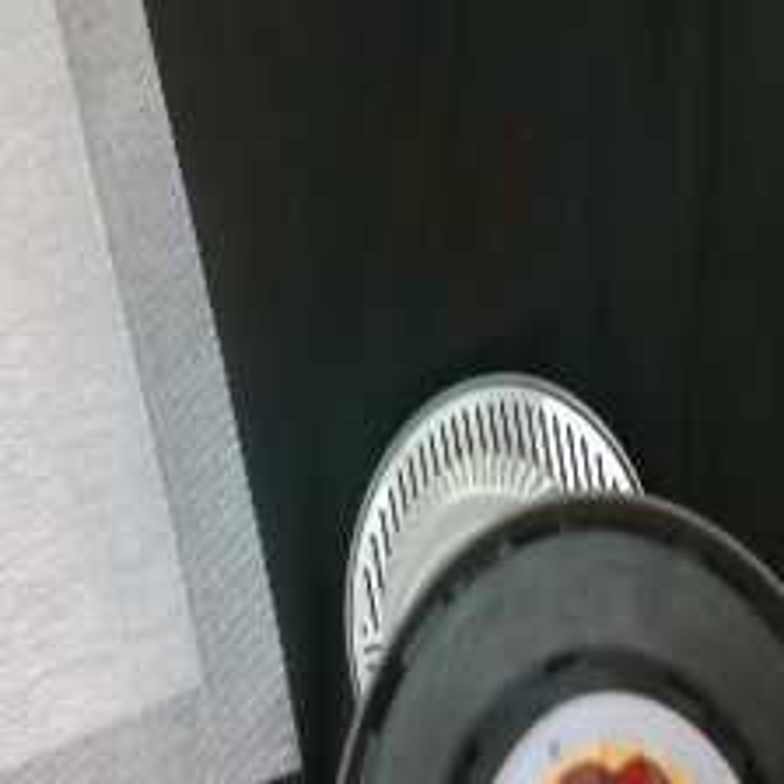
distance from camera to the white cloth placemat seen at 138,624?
0.434 m
